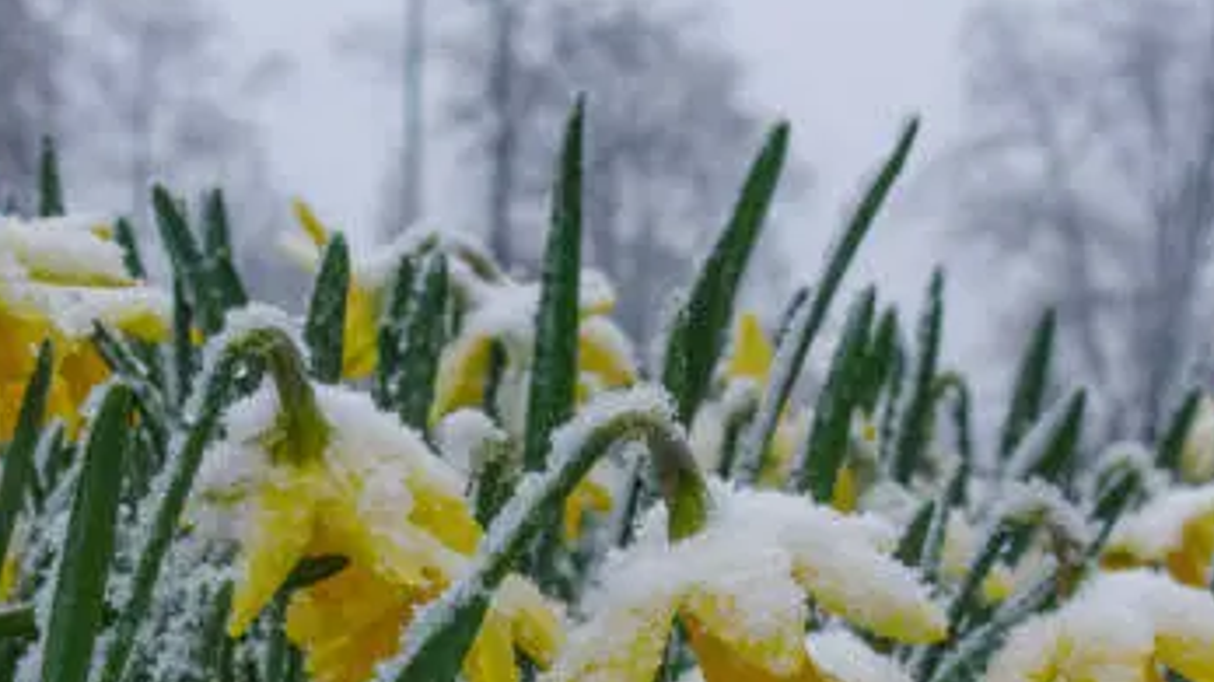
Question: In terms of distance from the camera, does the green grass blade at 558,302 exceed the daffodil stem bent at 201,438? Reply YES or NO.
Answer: YES

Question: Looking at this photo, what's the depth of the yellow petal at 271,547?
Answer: 425 mm

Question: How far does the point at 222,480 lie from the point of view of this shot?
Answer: 434 mm

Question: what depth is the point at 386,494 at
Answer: 428 mm

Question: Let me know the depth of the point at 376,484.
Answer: 428 mm

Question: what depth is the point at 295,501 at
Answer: 427 mm

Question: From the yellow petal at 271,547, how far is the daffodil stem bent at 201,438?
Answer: 24 mm

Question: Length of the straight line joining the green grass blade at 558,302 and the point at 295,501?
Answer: 150 mm

